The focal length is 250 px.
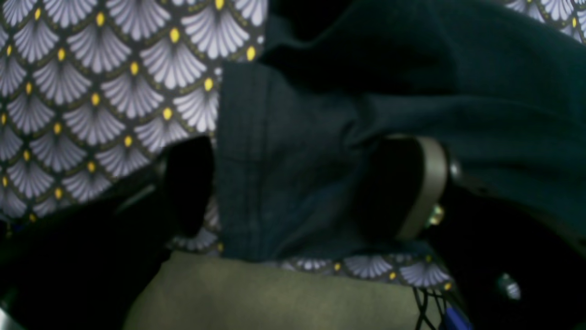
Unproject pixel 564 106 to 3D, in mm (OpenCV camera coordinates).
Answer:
(115, -27, 105)

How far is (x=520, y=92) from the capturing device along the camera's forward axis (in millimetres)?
107

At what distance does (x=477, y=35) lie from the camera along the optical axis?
0.104 metres

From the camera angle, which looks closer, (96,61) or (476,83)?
(476,83)

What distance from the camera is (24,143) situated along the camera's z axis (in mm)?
141

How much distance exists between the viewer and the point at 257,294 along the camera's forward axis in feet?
3.570

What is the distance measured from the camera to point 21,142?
0.141 m

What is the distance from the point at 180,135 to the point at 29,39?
8.8cm

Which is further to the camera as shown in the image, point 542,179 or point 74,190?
point 74,190

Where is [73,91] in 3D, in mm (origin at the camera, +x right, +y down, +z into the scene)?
(-122, -41, 133)

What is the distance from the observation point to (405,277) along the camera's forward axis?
166 millimetres

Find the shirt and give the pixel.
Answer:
(284, 165)

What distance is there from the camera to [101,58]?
0.422 ft

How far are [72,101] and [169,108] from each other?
0.053 m

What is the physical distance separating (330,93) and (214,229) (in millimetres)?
107

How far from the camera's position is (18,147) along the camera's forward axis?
0.464 ft

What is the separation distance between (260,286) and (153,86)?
1.102 metres

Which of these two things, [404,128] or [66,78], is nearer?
[404,128]
